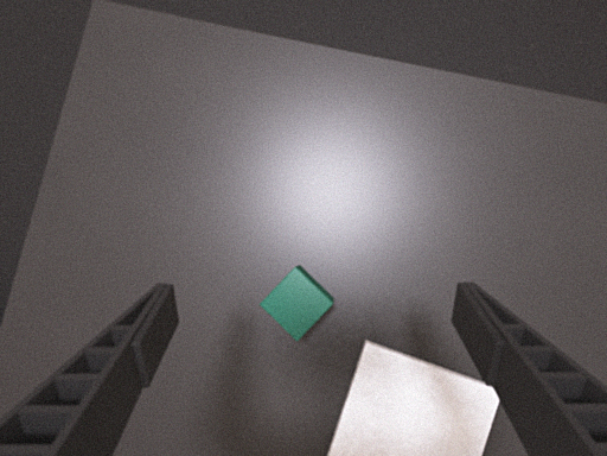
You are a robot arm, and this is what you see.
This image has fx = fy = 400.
How far is it from the tile seen at (411, 409) over to the cube seen at (298, 302)? Round it. Use a full sentence.
From the tile seen at (411, 409) to the cube seen at (298, 302) it is 10 cm.

Looking at this photo, what's the depth of the tile seen at (411, 409)? Round it. Use a full sentence.
As far as I can tell, the tile seen at (411, 409) is 25 cm from the camera.

What's the as-the-crow-flies distance from the spot at (14, 62) to the spot at (272, 184)? Round it. Use a full sentence.
The actual distance between the spot at (14, 62) and the spot at (272, 184) is close to 149 cm.

Which has the larger distance to the camera, the spot at (344, 68) or the cube seen at (298, 302)? Use a full sentence.
Comparing the cube seen at (298, 302) and the spot at (344, 68), the more distant object is the spot at (344, 68).

Where along the depth axis is the spot at (505, 69), counting from the camera? Round it. Use a full sentence.
The spot at (505, 69) lies at roughly 119 cm from the camera.

Which one is closer to the lens, the spot at (21, 43) or the spot at (304, 448), in this image? Use a full sentence.
Comparing the spot at (21, 43) and the spot at (304, 448), the smaller distance from the camera belongs to the spot at (304, 448).

Give the depth of the spot at (14, 62) relative to the camera. Round it. Use a full sentence.
The distance from the camera to the spot at (14, 62) comes out to 132 cm.

Depth to the spot at (177, 416), please. Round it. Use a full sentence.
The range from the camera to the spot at (177, 416) is 27 cm.

